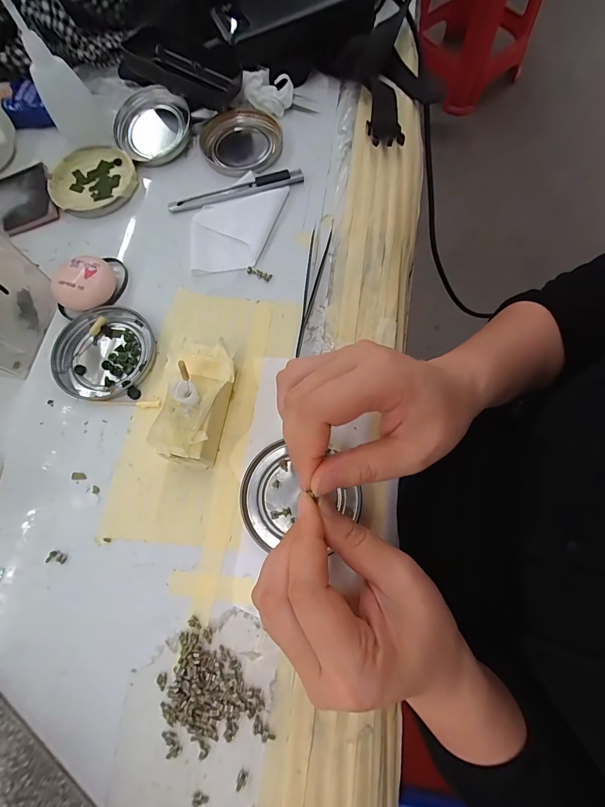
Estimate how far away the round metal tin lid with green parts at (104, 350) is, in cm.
27.5
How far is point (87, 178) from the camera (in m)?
0.325
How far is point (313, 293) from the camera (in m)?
0.288
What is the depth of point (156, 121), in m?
0.323
